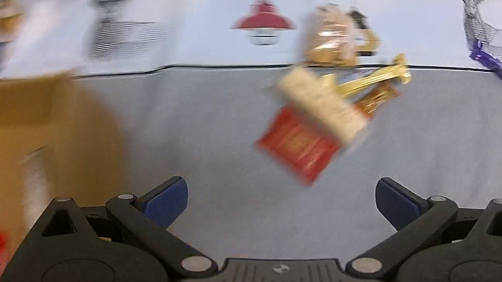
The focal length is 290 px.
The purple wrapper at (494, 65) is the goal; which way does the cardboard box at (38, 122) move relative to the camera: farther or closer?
farther

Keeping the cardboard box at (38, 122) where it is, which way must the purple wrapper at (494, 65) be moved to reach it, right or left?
left

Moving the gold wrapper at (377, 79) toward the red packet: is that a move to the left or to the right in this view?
left

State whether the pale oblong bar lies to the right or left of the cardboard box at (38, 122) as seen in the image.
right

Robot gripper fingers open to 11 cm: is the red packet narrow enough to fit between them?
yes

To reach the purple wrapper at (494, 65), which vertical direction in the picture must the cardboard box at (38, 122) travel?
up

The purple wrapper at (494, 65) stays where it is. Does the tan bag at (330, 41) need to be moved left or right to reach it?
right

